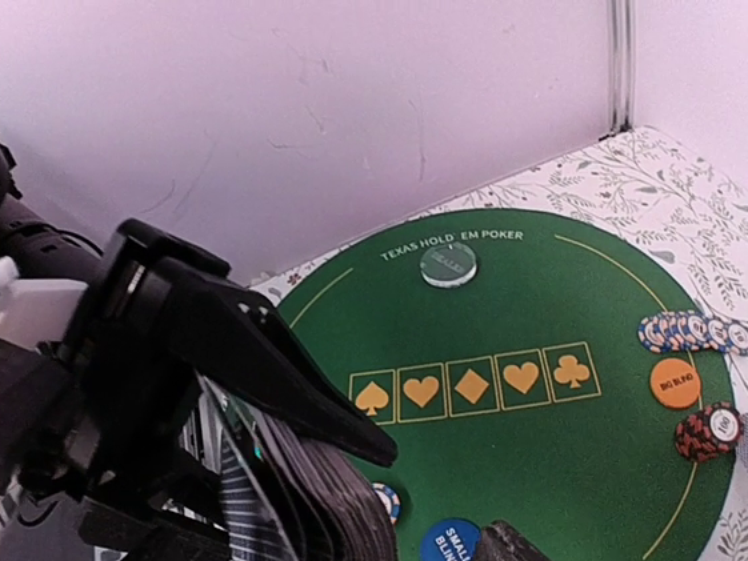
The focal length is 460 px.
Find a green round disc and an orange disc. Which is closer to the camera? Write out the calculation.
Green round disc: at (447, 265), depth: about 47.1 cm
Orange disc: at (675, 380), depth: about 30.5 cm
Depths: 30.5 < 47.1
Closer: orange disc
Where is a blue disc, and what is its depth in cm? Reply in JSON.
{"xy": [447, 552], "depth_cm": 29.4}
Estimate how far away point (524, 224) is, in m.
0.481
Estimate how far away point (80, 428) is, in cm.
11.7
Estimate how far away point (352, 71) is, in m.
0.474
